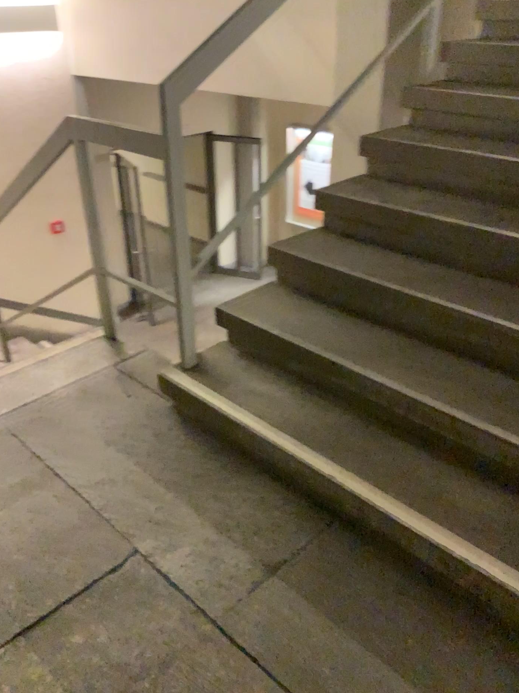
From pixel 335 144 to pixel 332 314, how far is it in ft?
7.35

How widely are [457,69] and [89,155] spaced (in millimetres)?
1667

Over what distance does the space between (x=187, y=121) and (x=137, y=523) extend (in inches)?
119

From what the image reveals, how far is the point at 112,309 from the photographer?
2.52 metres

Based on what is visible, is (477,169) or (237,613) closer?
(237,613)

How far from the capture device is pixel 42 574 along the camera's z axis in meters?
1.58

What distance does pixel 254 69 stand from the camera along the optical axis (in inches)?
180

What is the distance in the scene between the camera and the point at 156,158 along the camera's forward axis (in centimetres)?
205

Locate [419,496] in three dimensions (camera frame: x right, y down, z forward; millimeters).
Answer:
(426, 399, 1601)

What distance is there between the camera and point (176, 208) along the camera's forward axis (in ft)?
6.11

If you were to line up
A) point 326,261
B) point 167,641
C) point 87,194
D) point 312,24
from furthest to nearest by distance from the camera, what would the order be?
point 312,24 → point 87,194 → point 326,261 → point 167,641

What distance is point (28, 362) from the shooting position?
252 cm

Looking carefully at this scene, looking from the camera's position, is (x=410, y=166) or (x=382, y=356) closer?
(x=382, y=356)

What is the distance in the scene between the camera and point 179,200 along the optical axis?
6.07ft

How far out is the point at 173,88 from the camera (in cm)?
170

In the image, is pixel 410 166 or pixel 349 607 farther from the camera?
pixel 410 166

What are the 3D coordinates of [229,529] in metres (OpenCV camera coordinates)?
(-0.09, 0.52, 1.71)

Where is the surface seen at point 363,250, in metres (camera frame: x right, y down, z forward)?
(0.40, -0.37, 2.31)

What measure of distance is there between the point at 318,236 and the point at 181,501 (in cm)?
124

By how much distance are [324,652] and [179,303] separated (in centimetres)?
115

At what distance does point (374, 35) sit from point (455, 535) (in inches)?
124

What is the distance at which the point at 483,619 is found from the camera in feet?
4.74

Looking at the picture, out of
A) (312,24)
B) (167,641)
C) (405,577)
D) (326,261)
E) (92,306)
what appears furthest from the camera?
(312,24)
